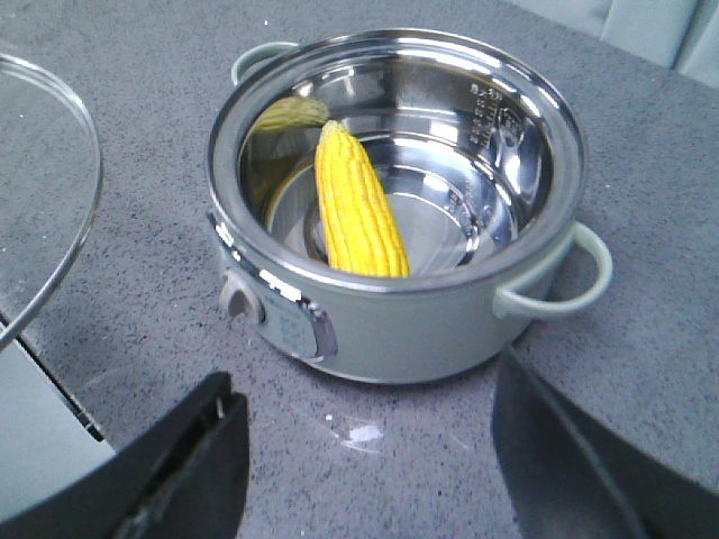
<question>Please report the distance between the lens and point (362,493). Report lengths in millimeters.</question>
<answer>354</answer>
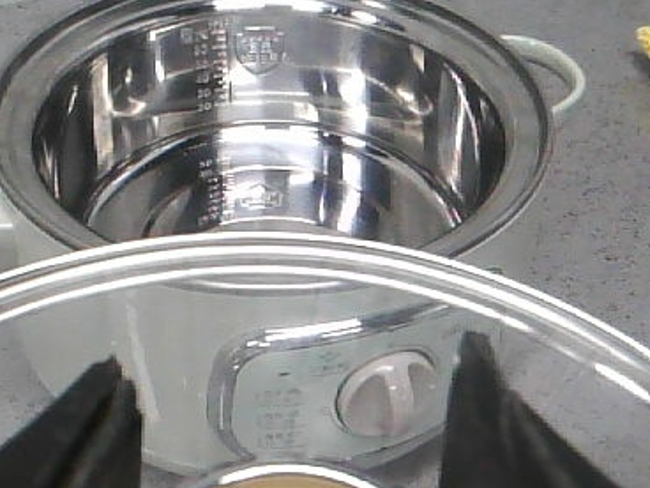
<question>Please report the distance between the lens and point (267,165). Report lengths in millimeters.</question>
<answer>473</answer>
